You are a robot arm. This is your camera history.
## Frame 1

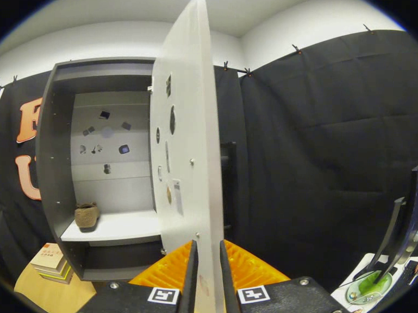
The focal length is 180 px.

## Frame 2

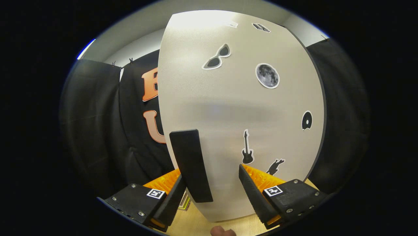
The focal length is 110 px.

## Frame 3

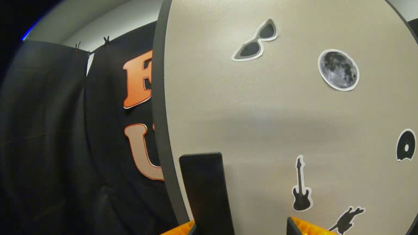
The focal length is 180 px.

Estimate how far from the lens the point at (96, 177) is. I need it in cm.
From where the picture was taken, the point at (96, 177) is about 74.0 cm away.
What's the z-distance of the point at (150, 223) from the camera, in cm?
The depth at the point at (150, 223) is 69.7 cm.
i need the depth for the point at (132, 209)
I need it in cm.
From the viewpoint of this photo, the point at (132, 209) is 72.2 cm away.
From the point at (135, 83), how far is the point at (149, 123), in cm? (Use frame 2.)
As the crow flies, the point at (135, 83) to the point at (149, 123) is 43.9 cm.
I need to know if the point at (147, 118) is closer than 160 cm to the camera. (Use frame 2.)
Yes.
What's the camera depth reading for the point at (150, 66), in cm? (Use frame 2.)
Relative to the camera, the point at (150, 66) sits at a depth of 65.3 cm.
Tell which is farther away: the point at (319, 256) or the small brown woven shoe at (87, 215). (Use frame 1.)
Of the point at (319, 256) and the small brown woven shoe at (87, 215), the more remote from the camera is the point at (319, 256).
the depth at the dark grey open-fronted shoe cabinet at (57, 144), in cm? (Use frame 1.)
The z-distance from the camera to the dark grey open-fronted shoe cabinet at (57, 144) is 41.2 cm.
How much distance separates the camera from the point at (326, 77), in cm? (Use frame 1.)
The camera is separated from the point at (326, 77) by 63.5 cm.
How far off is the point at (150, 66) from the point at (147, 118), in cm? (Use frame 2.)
A string stretched from the point at (147, 118) to the point at (150, 66) would measure 48.8 cm.
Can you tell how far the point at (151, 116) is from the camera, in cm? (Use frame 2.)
The depth at the point at (151, 116) is 67.3 cm.
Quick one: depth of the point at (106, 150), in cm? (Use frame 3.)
The depth at the point at (106, 150) is 78.5 cm.
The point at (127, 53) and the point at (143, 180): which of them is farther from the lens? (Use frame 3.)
Checking the point at (127, 53) against the point at (143, 180), the farther from the camera turns out to be the point at (127, 53).
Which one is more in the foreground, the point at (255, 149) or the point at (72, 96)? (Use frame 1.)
Between the point at (72, 96) and the point at (255, 149), the nearer to the camera turns out to be the point at (72, 96).
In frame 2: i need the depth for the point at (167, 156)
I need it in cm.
The point at (167, 156) lies at roughly 69.2 cm from the camera.
